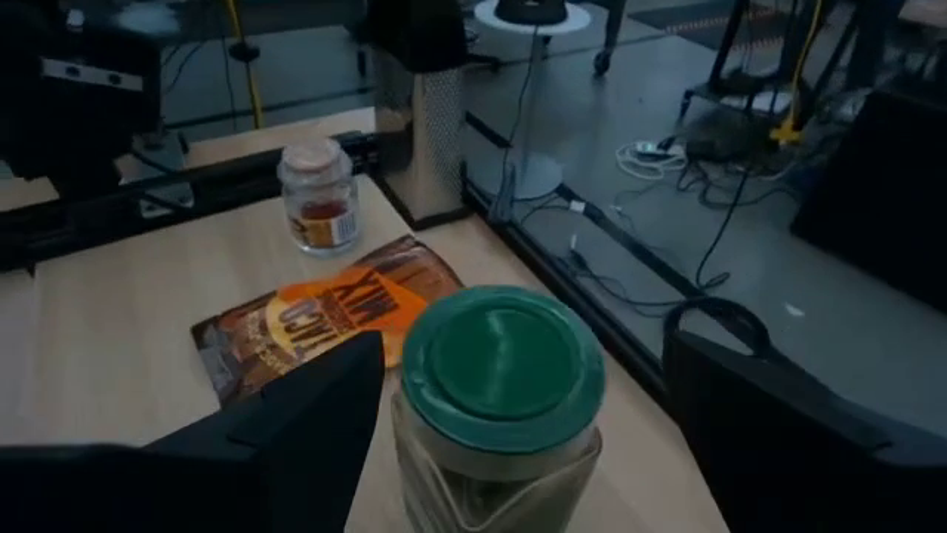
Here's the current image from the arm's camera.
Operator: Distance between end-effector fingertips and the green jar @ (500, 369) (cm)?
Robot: 1.2 cm.
